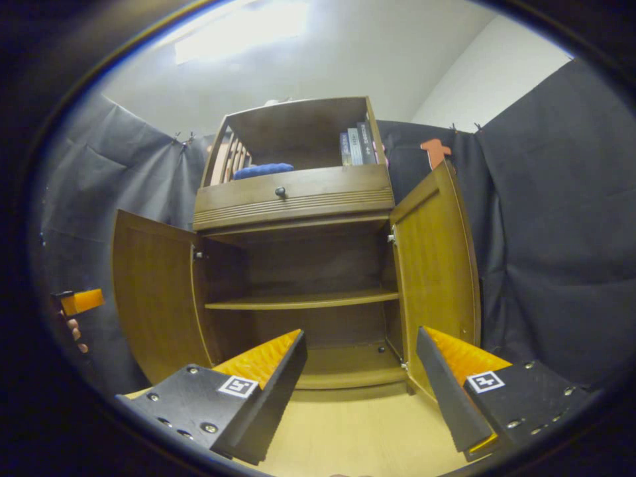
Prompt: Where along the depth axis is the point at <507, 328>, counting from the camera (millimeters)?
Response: About 657 mm from the camera.

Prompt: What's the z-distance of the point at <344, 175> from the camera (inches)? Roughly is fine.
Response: Approximately 20 in.

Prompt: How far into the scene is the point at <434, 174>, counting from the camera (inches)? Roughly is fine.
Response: Approximately 10 in.

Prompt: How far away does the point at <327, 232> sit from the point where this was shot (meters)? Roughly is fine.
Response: Close to 0.63 m.

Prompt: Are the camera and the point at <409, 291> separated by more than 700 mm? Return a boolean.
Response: False

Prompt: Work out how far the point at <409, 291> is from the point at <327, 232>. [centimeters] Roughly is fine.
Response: Roughly 31 cm in a straight line.

